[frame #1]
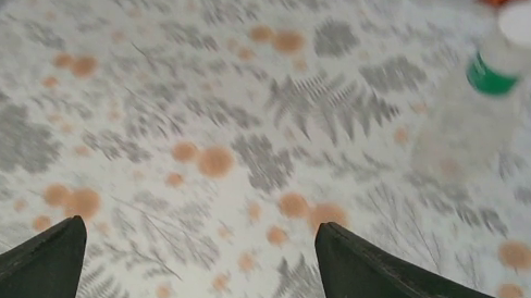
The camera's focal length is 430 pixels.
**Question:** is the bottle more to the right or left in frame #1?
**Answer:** Right.

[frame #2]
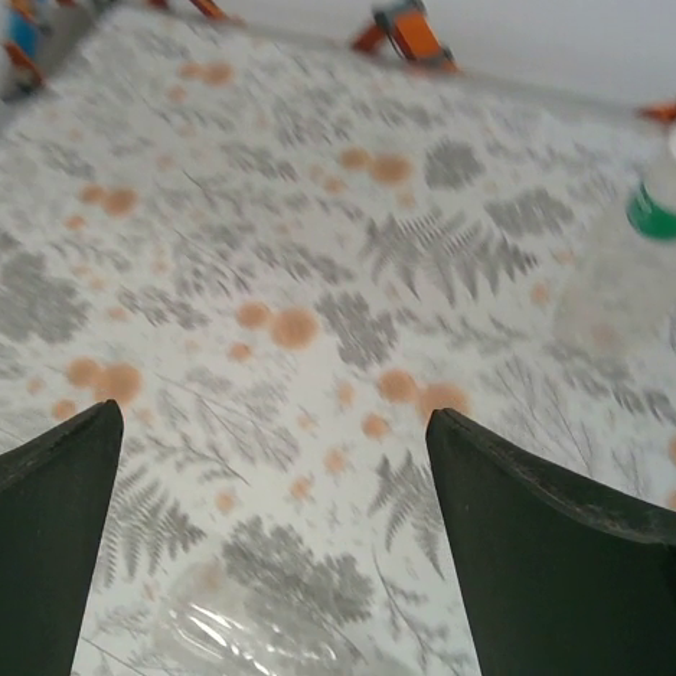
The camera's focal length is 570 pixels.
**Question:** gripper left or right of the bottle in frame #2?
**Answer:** Left.

